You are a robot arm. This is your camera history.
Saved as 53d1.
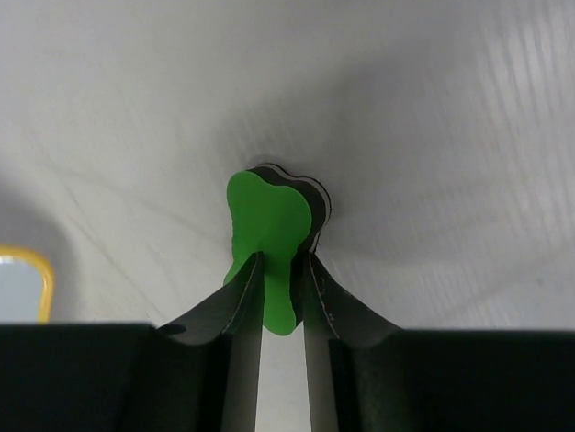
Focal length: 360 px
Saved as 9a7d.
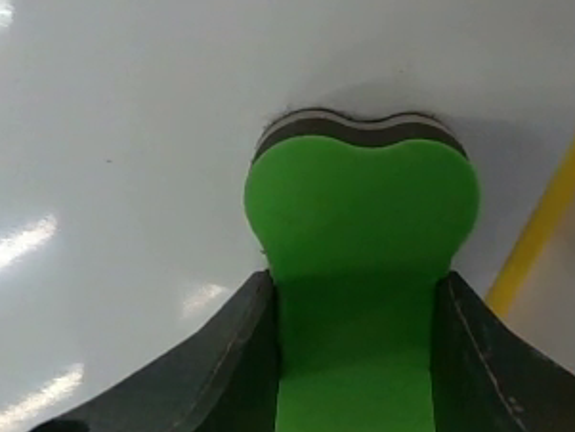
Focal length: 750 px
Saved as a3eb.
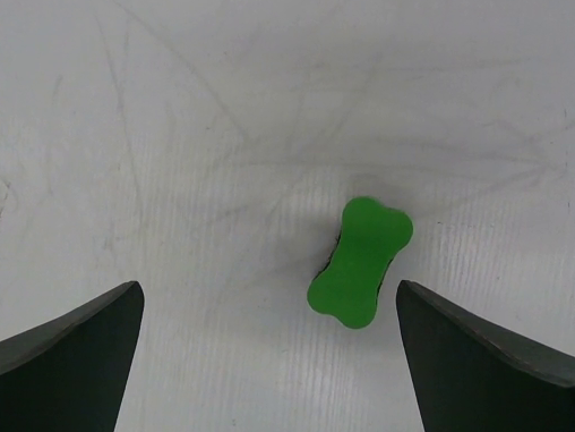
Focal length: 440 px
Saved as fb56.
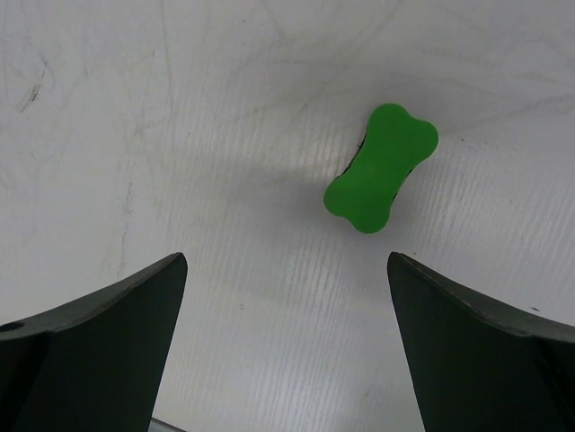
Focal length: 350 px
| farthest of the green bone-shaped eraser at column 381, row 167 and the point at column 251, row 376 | point at column 251, row 376 |
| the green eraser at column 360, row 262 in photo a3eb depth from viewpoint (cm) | 25.1 |
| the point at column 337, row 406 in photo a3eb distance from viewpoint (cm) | 27.2 |
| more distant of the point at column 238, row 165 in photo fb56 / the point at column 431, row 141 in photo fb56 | point at column 238, row 165 in photo fb56 |
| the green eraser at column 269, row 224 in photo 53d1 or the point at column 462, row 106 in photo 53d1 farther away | green eraser at column 269, row 224 in photo 53d1 |
